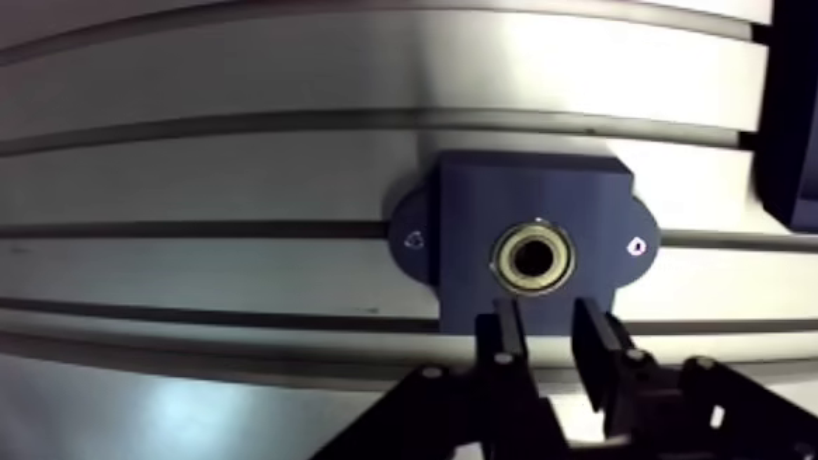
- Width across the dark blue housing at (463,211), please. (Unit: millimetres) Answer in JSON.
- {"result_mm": 66}
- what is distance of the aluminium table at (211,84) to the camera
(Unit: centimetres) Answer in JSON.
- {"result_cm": 20.4}
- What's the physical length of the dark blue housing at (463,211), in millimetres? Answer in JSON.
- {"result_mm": 119}
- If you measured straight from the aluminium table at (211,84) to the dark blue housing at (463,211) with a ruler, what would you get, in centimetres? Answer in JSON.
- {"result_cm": 12.1}
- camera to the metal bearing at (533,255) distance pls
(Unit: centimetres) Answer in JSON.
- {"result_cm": 21.4}
